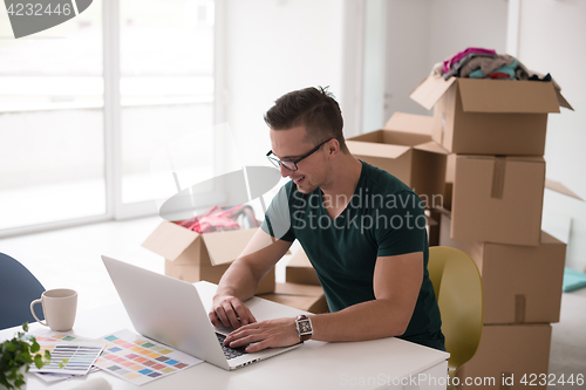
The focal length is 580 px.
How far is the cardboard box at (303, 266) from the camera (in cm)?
259.6
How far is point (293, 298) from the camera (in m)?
2.443
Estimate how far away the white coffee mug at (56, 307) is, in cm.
131.1
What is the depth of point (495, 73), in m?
2.404
